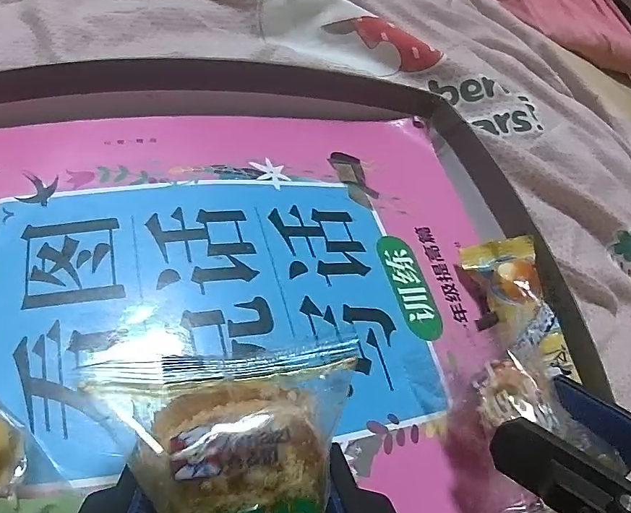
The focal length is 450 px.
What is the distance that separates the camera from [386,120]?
25.3 cm

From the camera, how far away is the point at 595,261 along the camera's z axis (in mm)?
266

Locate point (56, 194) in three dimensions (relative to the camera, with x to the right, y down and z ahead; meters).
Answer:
(-0.102, -0.029, 0.158)

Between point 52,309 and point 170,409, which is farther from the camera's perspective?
point 52,309

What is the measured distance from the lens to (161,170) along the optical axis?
18.3 centimetres

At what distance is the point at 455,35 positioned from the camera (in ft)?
1.31

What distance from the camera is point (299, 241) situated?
183 millimetres

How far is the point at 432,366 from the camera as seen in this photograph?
17.0 centimetres

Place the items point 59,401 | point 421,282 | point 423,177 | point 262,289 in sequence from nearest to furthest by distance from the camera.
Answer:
point 59,401 < point 262,289 < point 421,282 < point 423,177

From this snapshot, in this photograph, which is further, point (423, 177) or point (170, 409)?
point (423, 177)

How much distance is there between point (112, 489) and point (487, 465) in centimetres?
12.8

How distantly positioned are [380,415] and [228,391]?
8.1cm

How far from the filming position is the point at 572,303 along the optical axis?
186mm

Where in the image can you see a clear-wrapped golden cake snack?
(237, 467)

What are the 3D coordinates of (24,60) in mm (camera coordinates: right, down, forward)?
(-158, -124, 201)

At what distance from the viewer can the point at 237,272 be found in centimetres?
16.3

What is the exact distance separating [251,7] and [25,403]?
0.29 metres

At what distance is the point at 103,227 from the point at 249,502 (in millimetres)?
120
